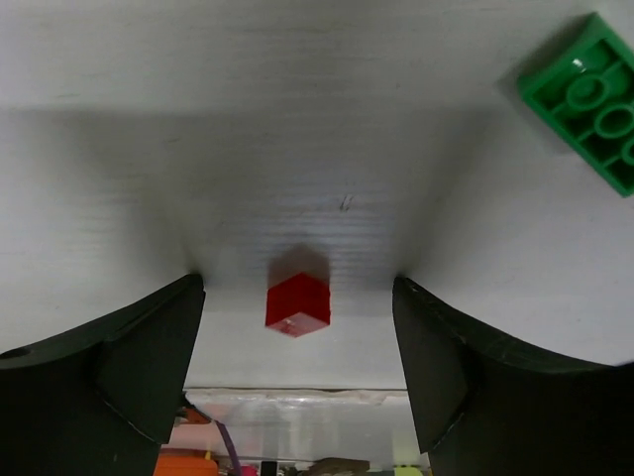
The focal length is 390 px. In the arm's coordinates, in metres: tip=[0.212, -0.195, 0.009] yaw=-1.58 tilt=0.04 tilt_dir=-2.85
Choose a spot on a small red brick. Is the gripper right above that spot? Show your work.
Small red brick: pixel (297, 304)
Going straight down, the gripper lands at: (295, 285)
Gap right in the image ≈ 0.001 m
Gap up in the image ≈ 0.003 m
Image right, in the arm's axes = (cos(yaw), sin(yaw)) = (cos(-1.58), sin(-1.58)) = (-0.009, -1.000)
Image up, in the arm's axes = (-sin(yaw), cos(yaw)) = (1.000, -0.009)
Move = gap right · image right + gap up · image up = 0.001 · (-0.009, -1.000) + 0.003 · (1.000, -0.009) = (0.003, -0.001) m
Target = tip + move = (0.212, -0.195) + (0.003, -0.001) = (0.215, -0.196) m
Distance to move = √(0.003² + (-0.001)²) = 0.003 m
Lined up (within 0.02 m)? 0.003 < 0.02, so yes
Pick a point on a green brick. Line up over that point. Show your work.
Green brick: pixel (589, 99)
Going straight down, the gripper lands at: (295, 285)
Gap right in the image ≈ 0.058 m
Gap up in the image ≈ 0.088 m
Image right, in the arm's axes = (cos(yaw), sin(yaw)) = (cos(-1.58), sin(-1.58)) = (-0.009, -1.000)
Image up, in the arm's axes = (-sin(yaw), cos(yaw)) = (1.000, -0.009)
Move = gap right · image right + gap up · image up = 0.058 · (-0.009, -1.000) + 0.088 · (1.000, -0.009) = (0.087, -0.059) m
Target = tip + move = (0.212, -0.195) + (0.087, -0.059) = (0.299, -0.254) m
Distance to move = √(0.087² + (-0.059)²) = 0.105 m
Lined up to begin with (within 0.02 m)? 0.105 ≥ 0.02, so no
